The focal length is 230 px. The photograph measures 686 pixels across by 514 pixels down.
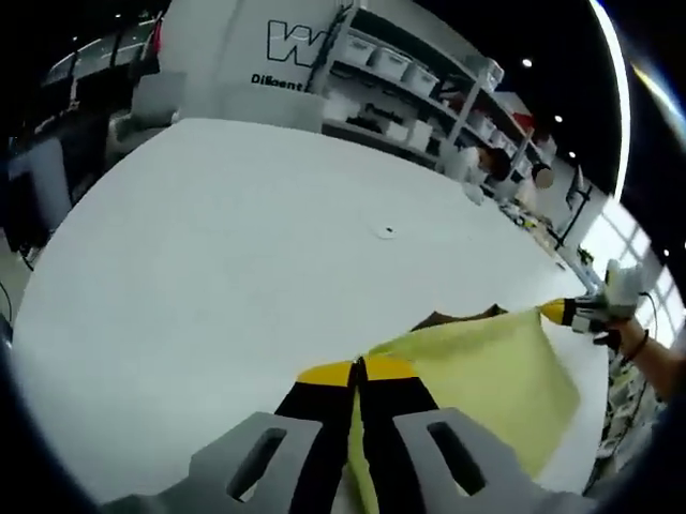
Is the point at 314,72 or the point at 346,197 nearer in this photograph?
the point at 346,197

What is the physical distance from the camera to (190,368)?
10.7 cm

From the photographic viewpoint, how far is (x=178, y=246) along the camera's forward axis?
0.173 meters

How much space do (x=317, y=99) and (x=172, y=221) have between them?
2.717ft

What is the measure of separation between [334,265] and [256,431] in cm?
19.1

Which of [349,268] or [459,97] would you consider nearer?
[349,268]

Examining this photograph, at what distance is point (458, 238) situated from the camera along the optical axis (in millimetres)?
426

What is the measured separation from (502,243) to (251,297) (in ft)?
2.143

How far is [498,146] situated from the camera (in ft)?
7.674

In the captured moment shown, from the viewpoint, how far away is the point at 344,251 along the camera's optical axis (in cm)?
25.9

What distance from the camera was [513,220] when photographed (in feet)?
3.361

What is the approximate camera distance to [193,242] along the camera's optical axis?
18.4 centimetres

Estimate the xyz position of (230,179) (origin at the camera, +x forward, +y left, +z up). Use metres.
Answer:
(0.294, 0.175, 0.116)

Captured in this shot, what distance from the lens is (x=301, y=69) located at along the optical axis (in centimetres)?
165.0

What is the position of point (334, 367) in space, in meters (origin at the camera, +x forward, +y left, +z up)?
(0.098, 0.006, -0.052)

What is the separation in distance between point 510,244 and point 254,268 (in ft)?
2.392

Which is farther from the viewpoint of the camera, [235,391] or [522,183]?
[522,183]
